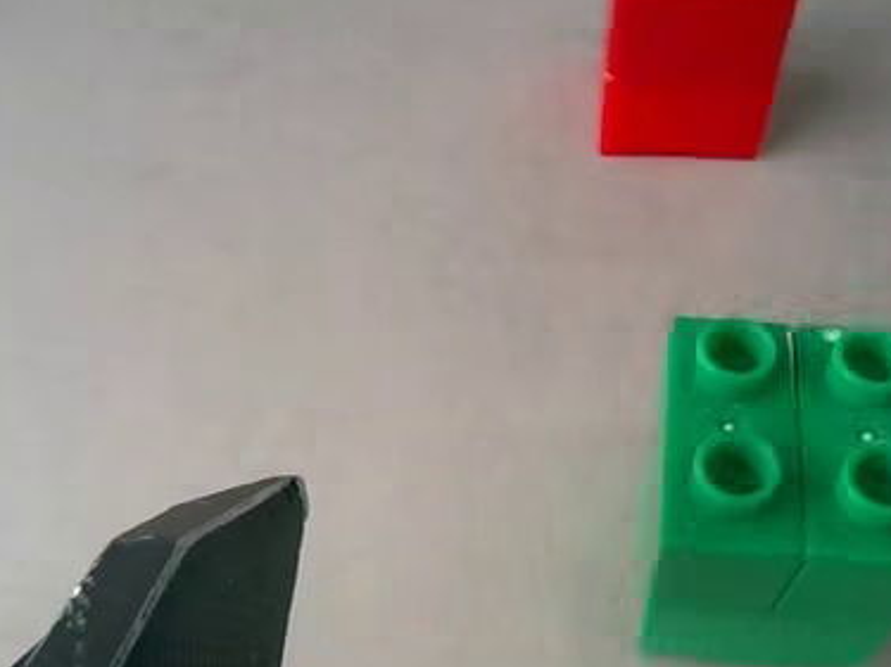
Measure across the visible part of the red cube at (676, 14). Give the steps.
Actual size ≈ 3.0 cm
Endpoints: (610, 11), (792, 22)
Size in pixels = √((792 - 610)² + (22 - 11)²) = 182 px
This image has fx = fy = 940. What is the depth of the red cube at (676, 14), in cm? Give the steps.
Depth = focal length × actual size / size in pixels = 940 × 3.0 / 182 = 15.5 cm
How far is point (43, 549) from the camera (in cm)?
12.9
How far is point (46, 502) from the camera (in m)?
0.133
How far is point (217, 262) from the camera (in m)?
0.155
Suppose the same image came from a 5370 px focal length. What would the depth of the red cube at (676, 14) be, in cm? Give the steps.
Depth = focal length × actual size / size in pixels = 5370 × 3.0 / 182 = 88.5 cm
